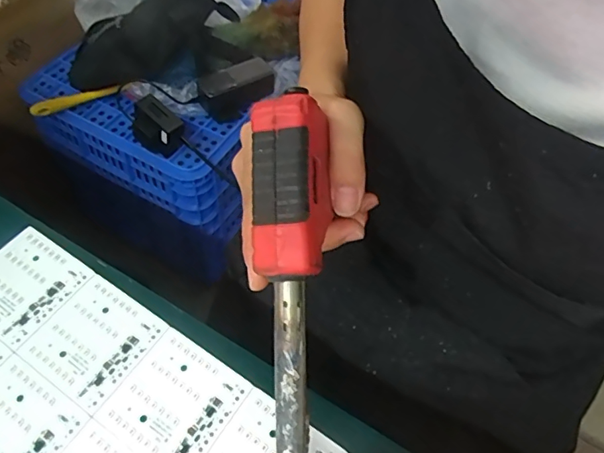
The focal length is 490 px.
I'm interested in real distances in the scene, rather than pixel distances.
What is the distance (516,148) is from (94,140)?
0.788 m

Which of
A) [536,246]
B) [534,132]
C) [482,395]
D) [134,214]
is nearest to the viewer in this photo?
[534,132]

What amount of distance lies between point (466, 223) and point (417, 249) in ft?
0.245

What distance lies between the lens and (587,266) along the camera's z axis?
22.9 cm

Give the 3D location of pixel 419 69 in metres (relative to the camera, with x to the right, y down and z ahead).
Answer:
(0.062, -0.082, 0.256)

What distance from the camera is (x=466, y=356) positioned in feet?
1.128

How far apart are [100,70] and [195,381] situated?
0.698 metres

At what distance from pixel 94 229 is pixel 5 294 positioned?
75.6 centimetres

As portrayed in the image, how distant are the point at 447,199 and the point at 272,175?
11.3 centimetres

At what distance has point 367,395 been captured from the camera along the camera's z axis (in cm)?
39.1

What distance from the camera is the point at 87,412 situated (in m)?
0.246

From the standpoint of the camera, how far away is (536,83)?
0.739 ft

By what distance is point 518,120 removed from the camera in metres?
0.195

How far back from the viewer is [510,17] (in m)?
0.222

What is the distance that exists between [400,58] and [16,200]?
873 mm

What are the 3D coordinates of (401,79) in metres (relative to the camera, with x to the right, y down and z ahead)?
(0.055, -0.081, 0.268)

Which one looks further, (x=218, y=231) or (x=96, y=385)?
(x=218, y=231)

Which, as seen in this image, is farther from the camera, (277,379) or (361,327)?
(361,327)

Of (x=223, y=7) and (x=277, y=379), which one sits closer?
(x=277, y=379)

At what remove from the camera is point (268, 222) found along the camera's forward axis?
0.216 meters

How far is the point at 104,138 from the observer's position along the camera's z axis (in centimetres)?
82.9

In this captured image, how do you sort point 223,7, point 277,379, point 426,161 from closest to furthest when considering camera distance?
1. point 277,379
2. point 426,161
3. point 223,7

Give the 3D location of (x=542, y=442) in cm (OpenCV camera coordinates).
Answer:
(19.4, 17.4, 40.6)
